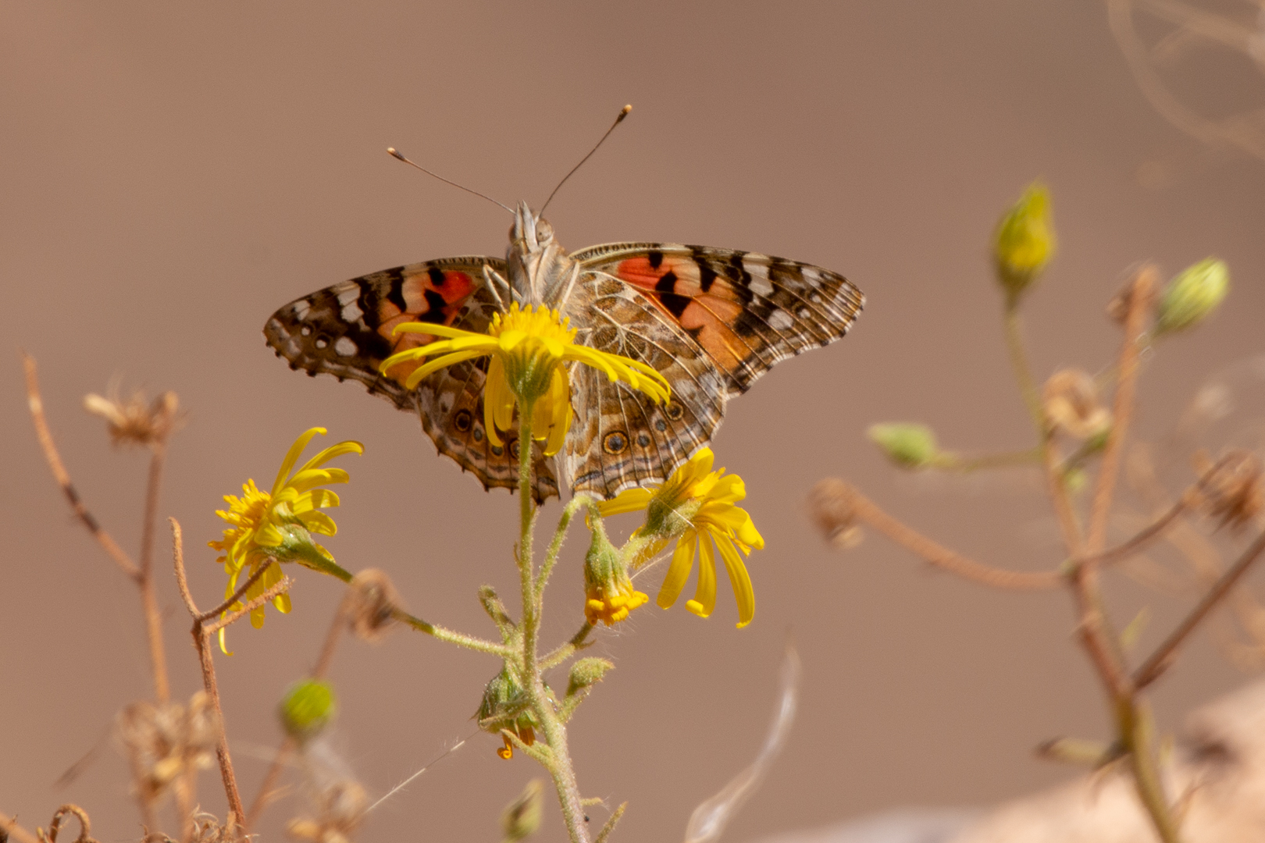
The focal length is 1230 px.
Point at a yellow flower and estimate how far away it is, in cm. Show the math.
Location: (520, 368)
Endpoints: (383, 361), (669, 391)
Apparent span = √((669 − 383)² + (391 − 361)²) = 288 px
Real span ≈ 2.6 cm
Depth = focal length × real span ÷ apparent span = 1230 × 2.6 ÷ 288 = 11.1 cm
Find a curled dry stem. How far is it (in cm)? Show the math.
Location: (934, 554)
Endpoints: (812, 496), (1055, 587)
Apparent span = √((1055 − 812)² + (587 − 496)²) = 259 px
Real span ≈ 2.4 cm
Depth = focal length × real span ÷ apparent span = 1230 × 2.4 ÷ 259 = 11.4 cm
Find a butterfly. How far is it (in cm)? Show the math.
Location: (607, 314)
Endpoints: (269, 344), (850, 324)
Apparent span = √((850 − 269)² + (344 − 324)²) = 581 px
Real span ≈ 6.2 cm
Depth = focal length × real span ÷ apparent span = 1230 × 6.2 ÷ 581 = 13.1 cm
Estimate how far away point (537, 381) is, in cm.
11.2
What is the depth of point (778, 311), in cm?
13.4
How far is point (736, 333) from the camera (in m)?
0.13
